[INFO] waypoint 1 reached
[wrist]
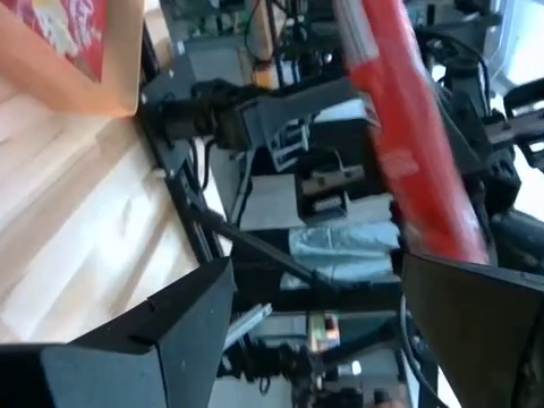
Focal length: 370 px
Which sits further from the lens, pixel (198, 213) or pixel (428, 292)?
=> pixel (198, 213)
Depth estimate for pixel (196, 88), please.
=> 20.6 inches
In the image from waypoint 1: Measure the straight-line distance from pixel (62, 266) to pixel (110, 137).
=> 6.2 inches
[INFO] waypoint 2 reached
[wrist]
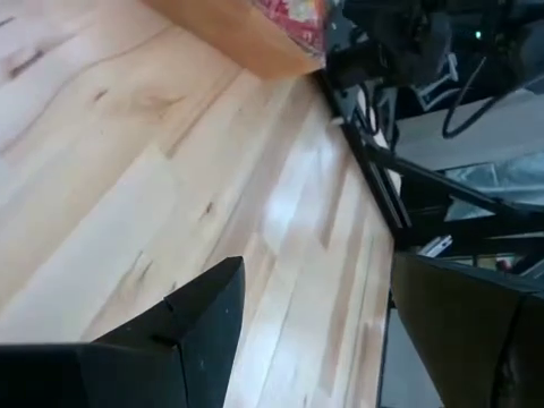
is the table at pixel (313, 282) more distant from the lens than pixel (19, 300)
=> yes
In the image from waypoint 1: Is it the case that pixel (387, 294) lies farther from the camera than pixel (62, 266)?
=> yes
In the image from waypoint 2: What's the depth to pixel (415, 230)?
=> 29.0 inches
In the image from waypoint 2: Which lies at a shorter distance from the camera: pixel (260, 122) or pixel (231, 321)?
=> pixel (231, 321)
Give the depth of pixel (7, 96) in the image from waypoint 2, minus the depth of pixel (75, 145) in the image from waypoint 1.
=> -6.6 inches
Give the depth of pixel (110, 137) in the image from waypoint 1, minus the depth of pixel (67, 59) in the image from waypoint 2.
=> 7.6 inches
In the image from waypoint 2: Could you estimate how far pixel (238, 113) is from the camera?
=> 14.7 inches
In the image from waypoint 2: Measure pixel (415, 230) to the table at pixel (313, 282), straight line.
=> 14.9 inches
